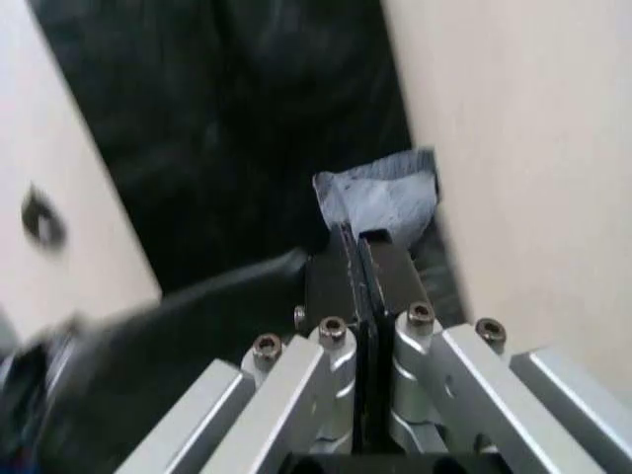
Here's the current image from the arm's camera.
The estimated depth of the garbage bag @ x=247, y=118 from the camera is 346 mm.
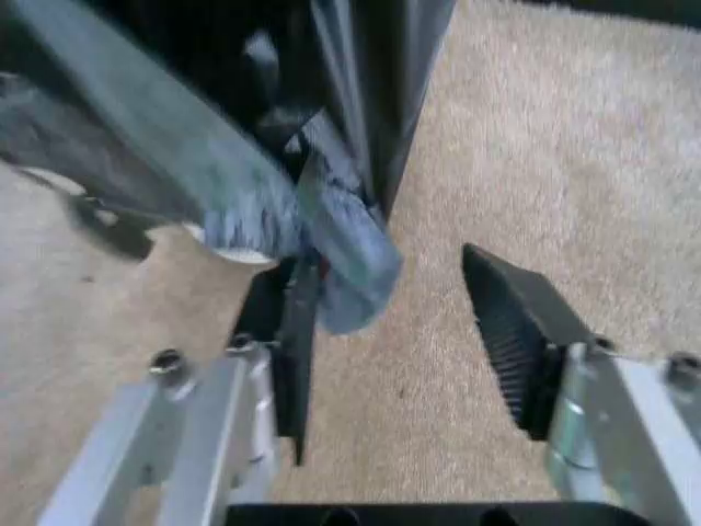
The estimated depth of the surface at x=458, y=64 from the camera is 465 mm.
